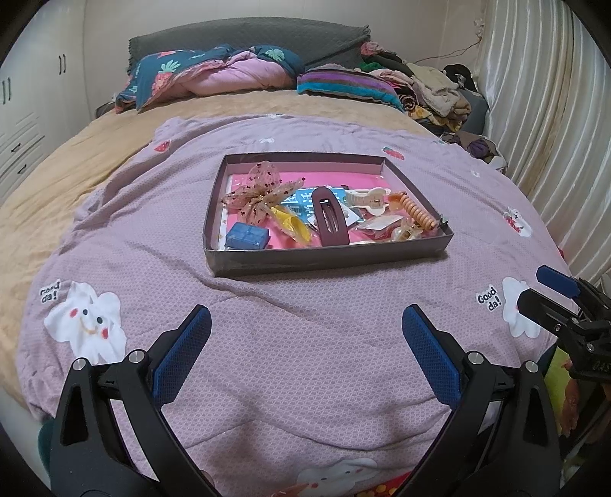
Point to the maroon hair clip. 329,217
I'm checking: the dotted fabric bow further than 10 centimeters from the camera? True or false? true
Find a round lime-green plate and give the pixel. not in frame
